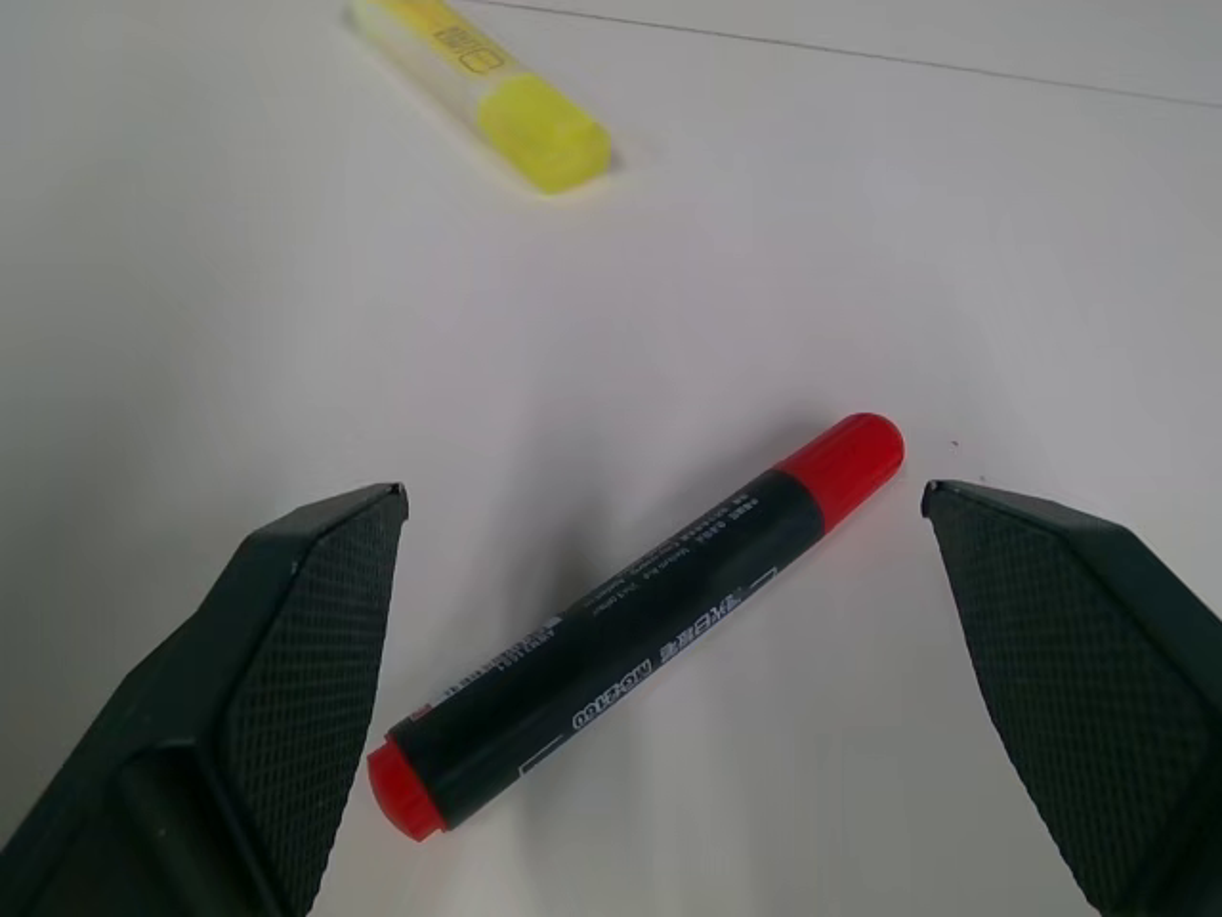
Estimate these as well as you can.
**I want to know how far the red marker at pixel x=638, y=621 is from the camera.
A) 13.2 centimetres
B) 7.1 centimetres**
A

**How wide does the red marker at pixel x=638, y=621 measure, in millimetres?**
17 millimetres.

